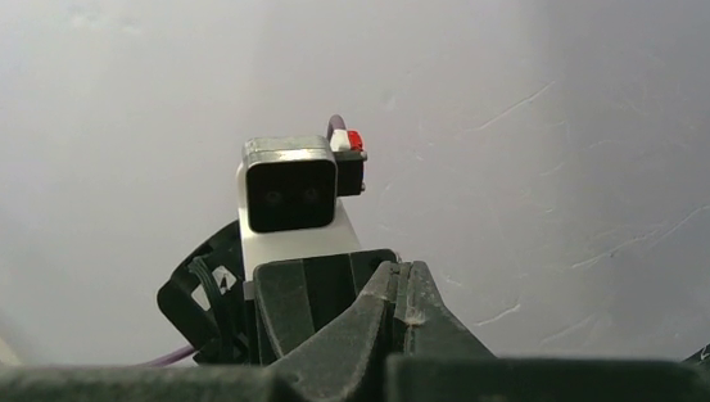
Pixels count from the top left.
### Estimate depth: the spot at (302, 113). Use inches. Just the number.
25.5

### What's the depth to the spot at (393, 116)? Use inches. Just the number.
24.6

### How far is the spot at (240, 279) from where the picture was taken? Use inches. Just the number.
12.9

### i need the depth for the spot at (571, 263)
Use inches. Just the number.
23.6

### what depth is the spot at (679, 122) at
Use inches. Just the number.
21.8

### distance camera the spot at (465, 80)
Use inches. Just the number.
23.7

### How much distance separates the camera from the spot at (352, 81)? Use inches. Just the number.
24.8

